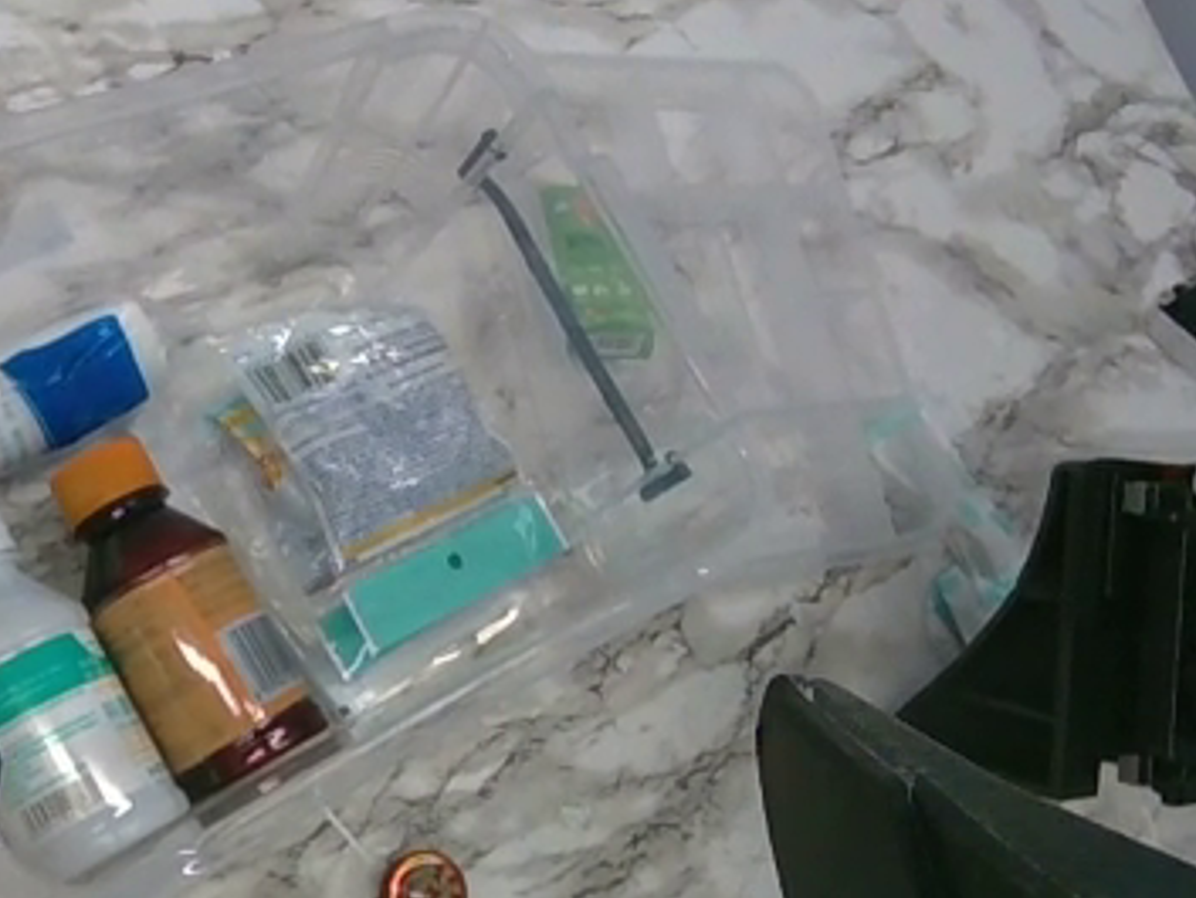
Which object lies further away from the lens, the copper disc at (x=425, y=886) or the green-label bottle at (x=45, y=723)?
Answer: The copper disc.
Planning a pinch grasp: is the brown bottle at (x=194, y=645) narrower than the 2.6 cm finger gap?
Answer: No.
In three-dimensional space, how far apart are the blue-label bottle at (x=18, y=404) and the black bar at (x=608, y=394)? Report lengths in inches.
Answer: 6.6 in.
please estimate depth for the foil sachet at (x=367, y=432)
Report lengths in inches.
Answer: 15.2 in.
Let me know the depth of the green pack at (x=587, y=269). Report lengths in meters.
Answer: 0.371 m.
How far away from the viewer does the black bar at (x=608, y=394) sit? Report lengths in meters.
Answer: 0.395 m.
